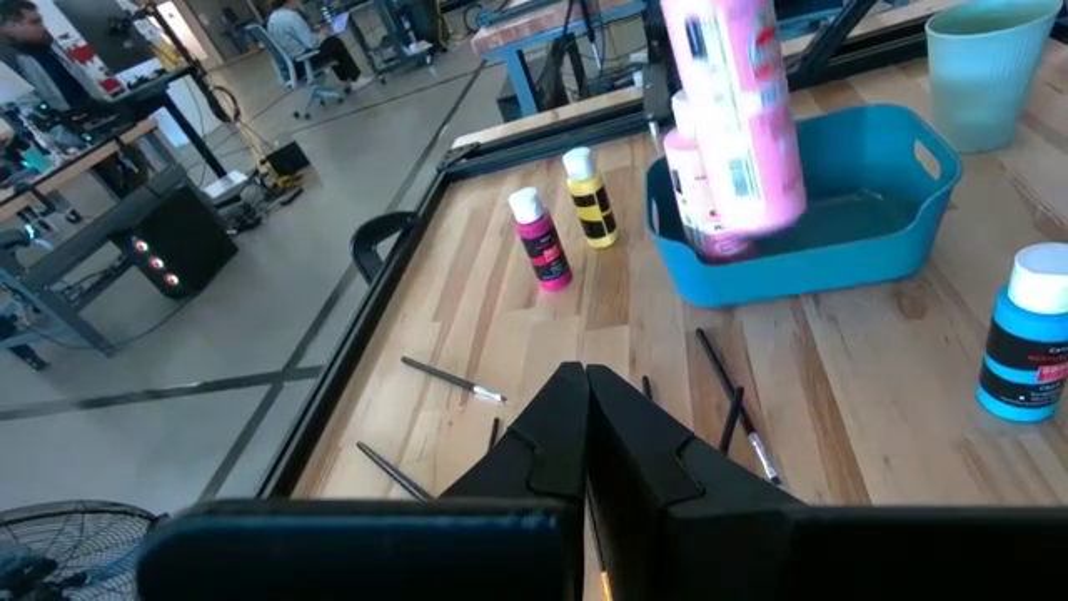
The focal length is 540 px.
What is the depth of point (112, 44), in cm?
322.7
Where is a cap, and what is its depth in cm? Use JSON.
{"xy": [1040, 267], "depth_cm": 24.0}
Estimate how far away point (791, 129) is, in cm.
26.9
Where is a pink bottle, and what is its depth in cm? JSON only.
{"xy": [721, 30], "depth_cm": 24.4}
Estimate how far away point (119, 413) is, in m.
2.374
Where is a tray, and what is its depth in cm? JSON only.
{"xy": [880, 164], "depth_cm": 44.0}
